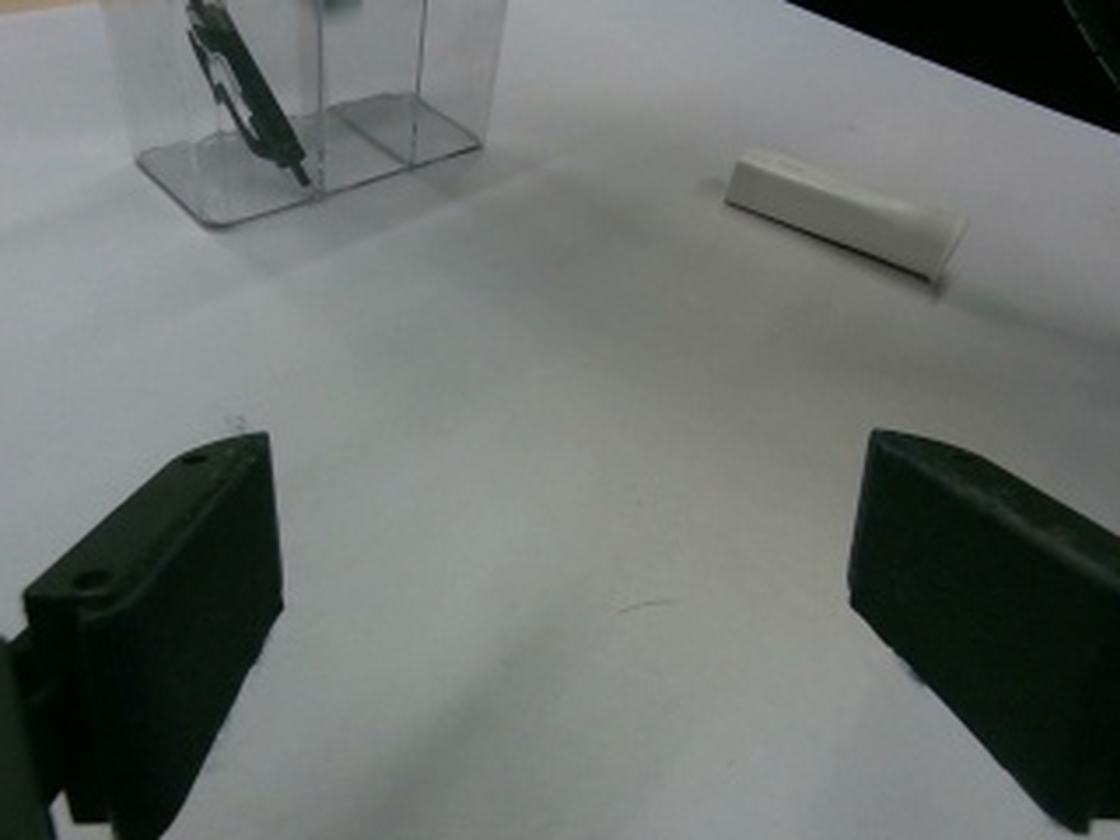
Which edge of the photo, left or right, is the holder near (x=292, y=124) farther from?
right
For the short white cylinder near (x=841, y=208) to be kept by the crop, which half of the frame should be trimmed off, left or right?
left
